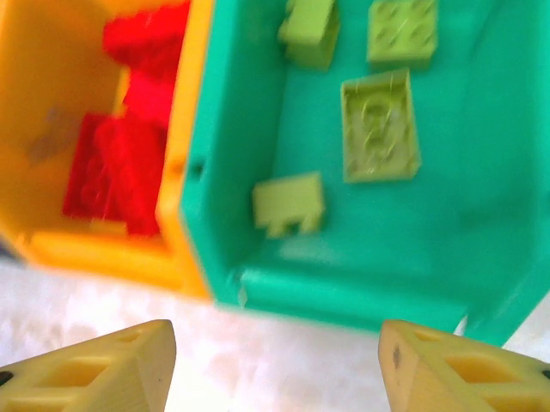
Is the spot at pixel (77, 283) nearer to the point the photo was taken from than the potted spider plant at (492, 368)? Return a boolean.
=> I can't tell, because I don't see any potted spider plant.
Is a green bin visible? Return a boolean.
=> true
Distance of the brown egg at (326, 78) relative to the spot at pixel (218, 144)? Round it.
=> I can't find the brown egg in this picture.
